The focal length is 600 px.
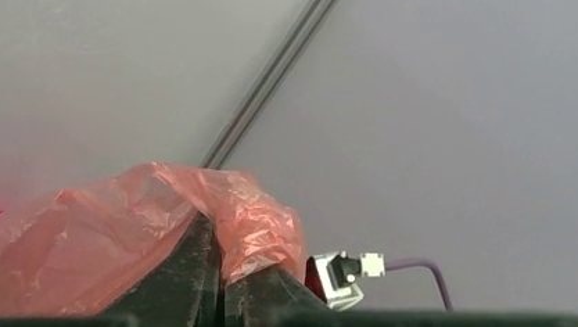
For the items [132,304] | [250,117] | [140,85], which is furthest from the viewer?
[250,117]

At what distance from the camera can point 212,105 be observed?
3.388 feet

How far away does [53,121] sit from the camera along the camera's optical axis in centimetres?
82.1

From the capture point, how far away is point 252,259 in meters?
0.106

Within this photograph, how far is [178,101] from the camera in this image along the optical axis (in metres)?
0.963

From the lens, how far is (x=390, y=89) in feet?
3.069

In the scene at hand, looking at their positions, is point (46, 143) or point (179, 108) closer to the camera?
point (46, 143)

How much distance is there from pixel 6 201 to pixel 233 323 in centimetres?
90.2

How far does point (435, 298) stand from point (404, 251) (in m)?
0.080

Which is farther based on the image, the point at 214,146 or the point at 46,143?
the point at 214,146

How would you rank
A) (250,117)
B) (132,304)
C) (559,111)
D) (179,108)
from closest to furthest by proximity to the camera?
(132,304), (559,111), (179,108), (250,117)

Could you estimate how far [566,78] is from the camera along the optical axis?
2.597 ft

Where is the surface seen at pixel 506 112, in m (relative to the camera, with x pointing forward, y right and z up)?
(0.835, 0.290, 0.069)

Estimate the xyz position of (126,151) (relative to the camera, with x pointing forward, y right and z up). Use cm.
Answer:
(97.1, -26.9, 2.0)

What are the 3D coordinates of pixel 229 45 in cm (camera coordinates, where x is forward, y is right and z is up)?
(94.4, -9.6, 18.9)

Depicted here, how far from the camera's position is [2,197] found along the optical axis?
0.862m

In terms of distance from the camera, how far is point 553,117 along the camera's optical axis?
0.802 metres

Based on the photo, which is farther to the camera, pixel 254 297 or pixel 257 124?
pixel 257 124

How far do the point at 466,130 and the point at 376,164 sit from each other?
0.148 metres

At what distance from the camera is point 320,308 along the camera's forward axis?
84mm

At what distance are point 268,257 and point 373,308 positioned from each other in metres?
0.877

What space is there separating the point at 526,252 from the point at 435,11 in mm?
360

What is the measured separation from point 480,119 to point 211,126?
460 mm
